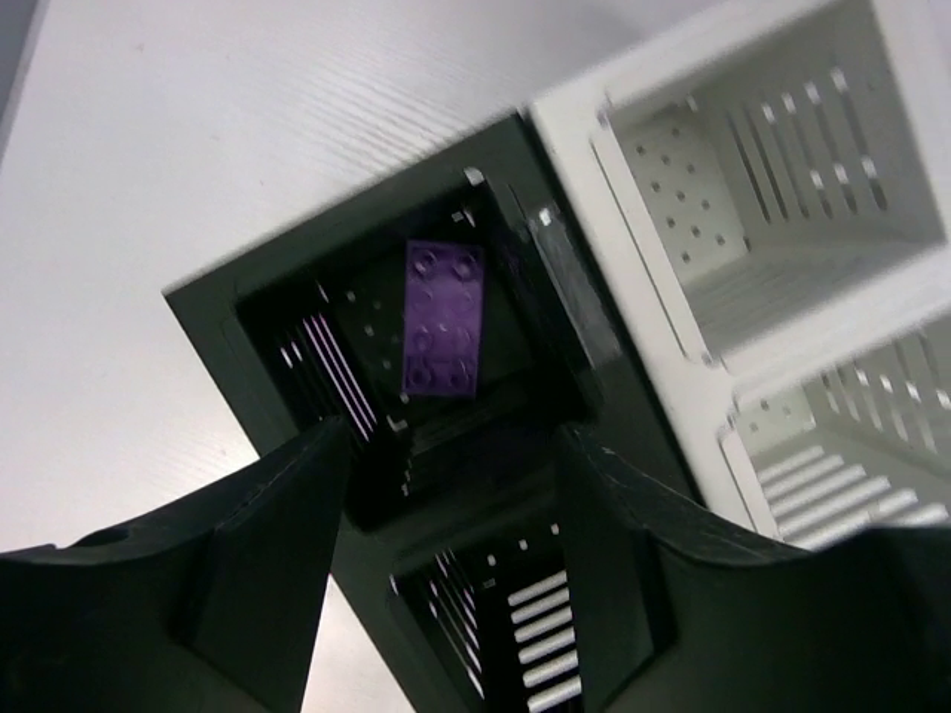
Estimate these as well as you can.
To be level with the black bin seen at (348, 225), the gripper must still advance 43 mm.
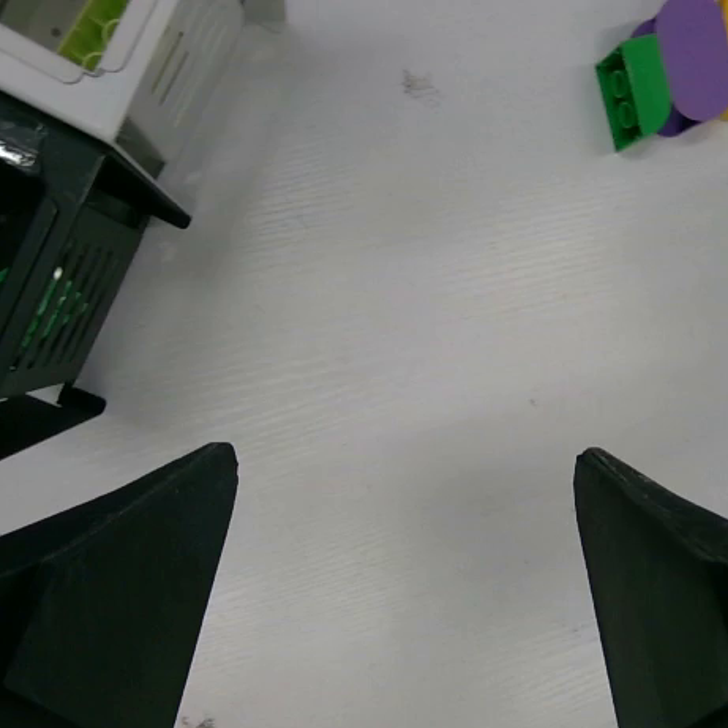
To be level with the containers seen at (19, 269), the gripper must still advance 56 mm.
